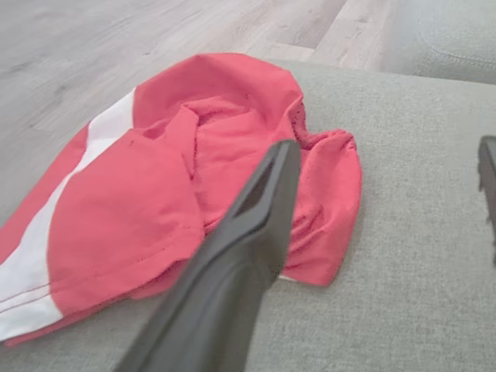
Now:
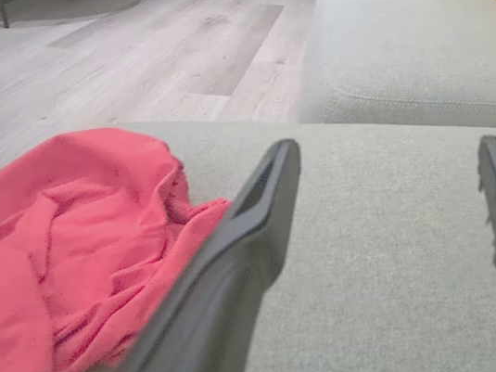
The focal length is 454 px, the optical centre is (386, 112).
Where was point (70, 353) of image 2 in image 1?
hidden
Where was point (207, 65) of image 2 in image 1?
[293, 17]
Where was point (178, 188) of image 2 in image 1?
[299, 116]
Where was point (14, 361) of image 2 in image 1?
[172, 243]
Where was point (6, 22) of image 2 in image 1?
out of view
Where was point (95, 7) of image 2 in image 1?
out of view
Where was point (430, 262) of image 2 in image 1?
out of view
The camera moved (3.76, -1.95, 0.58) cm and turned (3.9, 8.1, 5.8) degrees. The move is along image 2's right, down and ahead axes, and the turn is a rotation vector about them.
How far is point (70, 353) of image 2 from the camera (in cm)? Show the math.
Match in image 1: hidden, so can't triangulate
Depth ~ 20.3 cm
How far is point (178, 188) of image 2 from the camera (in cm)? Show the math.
Match in image 1: (299, 116)
Lens distortion: small
Corrected for the turn = (299, 116) rotated by (-3.9, -8.1, -5.8) degrees = (232, 160)
Shift in x = 232 - 178 = 54 px
Pixels from centre = 232 - 386 = -154 px
Depth = (focal length * move right - pixels from centre * move ahead) / shift = (454 * 3.76 - (-154) * 0.58) / 54 = (1707.04 - (-89.32)) / 54 = 1796.36 / 54 = 33.3 cm
